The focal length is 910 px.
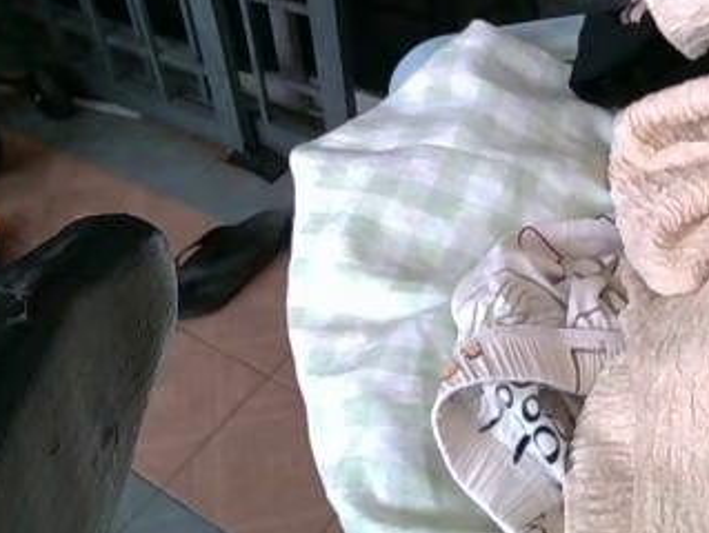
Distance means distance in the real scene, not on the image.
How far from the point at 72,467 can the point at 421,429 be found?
0.794 feet

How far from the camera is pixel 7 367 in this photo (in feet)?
0.23

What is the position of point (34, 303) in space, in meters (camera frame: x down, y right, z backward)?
(0.003, -0.026, -0.076)

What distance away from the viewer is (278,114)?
1287 millimetres

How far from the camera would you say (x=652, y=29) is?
34.3 centimetres

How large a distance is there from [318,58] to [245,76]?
158 mm

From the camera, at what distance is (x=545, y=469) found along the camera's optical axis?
0.953 ft

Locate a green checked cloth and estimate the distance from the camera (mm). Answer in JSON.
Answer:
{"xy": [430, 214], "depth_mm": 369}

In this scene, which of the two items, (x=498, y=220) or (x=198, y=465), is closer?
(x=498, y=220)

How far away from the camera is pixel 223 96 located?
126.2 cm

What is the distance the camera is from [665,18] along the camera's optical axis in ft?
1.05

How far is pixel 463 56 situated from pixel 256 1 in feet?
2.70

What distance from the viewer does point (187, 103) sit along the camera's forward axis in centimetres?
134.5

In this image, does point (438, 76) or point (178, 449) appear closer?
point (438, 76)

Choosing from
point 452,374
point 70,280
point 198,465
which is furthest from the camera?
point 198,465

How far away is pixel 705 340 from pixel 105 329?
0.22 m

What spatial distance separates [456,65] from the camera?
41.2 cm

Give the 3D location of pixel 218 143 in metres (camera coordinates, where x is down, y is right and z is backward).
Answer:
(-0.185, -0.200, -1.343)
